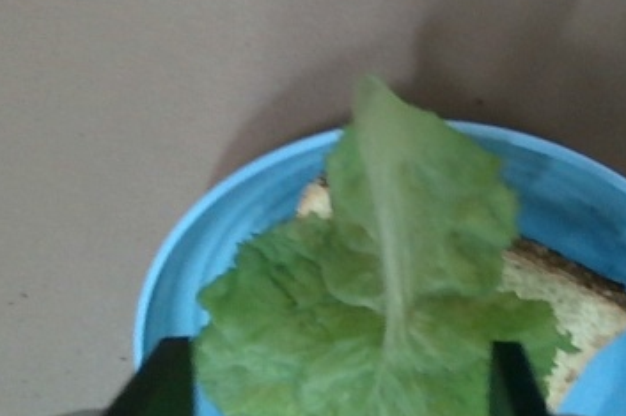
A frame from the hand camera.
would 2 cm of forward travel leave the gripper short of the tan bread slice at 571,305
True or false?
True
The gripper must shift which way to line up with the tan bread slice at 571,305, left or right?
Right
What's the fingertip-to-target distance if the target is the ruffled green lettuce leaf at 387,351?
Roughly 1.1 cm
